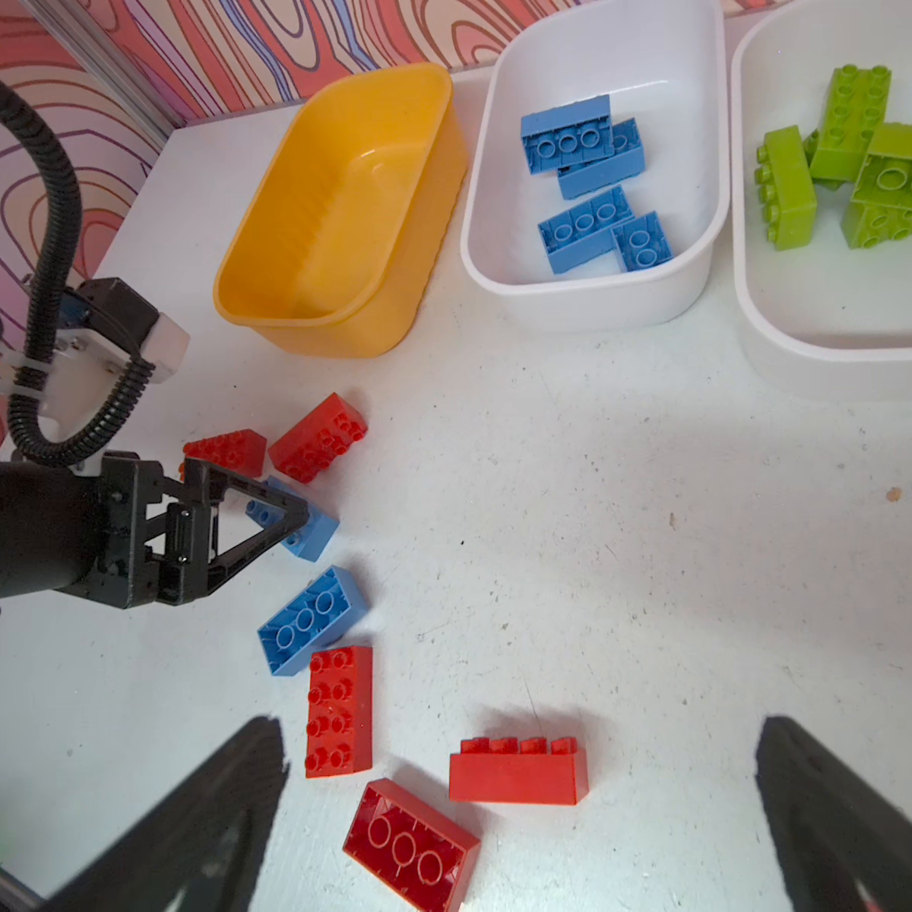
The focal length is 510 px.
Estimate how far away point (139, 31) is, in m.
0.614
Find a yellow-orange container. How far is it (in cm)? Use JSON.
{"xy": [337, 242], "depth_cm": 47.8}
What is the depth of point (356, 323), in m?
0.361
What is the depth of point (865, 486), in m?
0.268
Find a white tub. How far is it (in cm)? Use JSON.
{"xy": [641, 52], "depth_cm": 39.9}
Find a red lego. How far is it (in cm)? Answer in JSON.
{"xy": [403, 840], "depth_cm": 26.0}
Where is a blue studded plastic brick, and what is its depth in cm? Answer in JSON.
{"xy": [327, 609], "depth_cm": 32.7}
